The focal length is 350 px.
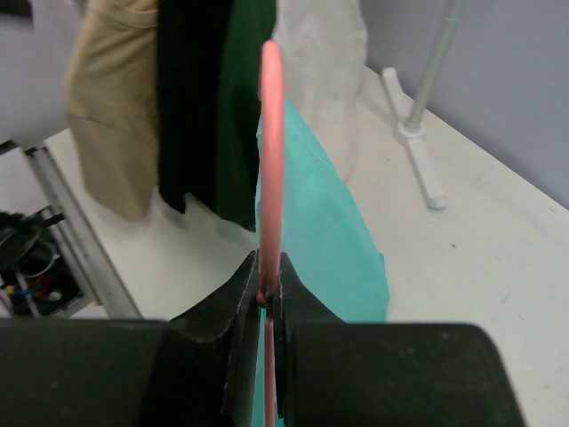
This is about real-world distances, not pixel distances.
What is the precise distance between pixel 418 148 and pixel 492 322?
1.114 feet

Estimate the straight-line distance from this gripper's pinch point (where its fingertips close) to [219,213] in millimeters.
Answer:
430

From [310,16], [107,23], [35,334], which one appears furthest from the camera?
[310,16]

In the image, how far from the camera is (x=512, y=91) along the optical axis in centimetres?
60.6

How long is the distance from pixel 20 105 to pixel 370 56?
2.537 feet

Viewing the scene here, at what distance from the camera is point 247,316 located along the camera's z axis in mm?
79

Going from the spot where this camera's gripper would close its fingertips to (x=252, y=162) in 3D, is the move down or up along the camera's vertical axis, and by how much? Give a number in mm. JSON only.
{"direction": "up", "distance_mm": 92}

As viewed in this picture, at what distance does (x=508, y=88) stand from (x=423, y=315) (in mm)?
427

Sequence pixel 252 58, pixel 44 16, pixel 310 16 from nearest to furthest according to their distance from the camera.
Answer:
pixel 252 58 < pixel 310 16 < pixel 44 16

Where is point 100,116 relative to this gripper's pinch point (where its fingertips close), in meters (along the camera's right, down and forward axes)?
(-0.232, -0.149, 0.299)

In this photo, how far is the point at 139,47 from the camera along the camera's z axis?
457 millimetres

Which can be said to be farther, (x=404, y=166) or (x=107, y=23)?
(x=404, y=166)

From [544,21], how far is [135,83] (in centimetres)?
60.5

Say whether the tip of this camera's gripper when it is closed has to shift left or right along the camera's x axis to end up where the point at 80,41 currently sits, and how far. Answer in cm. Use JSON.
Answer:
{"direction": "left", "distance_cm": 23.0}

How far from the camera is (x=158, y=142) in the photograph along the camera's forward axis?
21.70 inches

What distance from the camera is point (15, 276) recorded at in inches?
22.66

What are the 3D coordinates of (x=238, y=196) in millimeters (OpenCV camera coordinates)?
(-65, -32, 496)

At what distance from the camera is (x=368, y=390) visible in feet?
0.097

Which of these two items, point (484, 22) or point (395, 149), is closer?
point (484, 22)

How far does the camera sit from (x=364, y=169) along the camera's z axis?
2.249 ft

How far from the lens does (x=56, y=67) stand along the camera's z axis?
2.290ft

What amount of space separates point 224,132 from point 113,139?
175 millimetres

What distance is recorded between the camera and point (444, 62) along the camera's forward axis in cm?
68.3

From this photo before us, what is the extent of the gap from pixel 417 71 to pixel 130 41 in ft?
1.902

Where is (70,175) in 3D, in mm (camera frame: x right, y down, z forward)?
(-436, -88, 702)

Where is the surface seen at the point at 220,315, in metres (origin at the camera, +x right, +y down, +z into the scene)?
(-0.015, 0.022, 0.079)
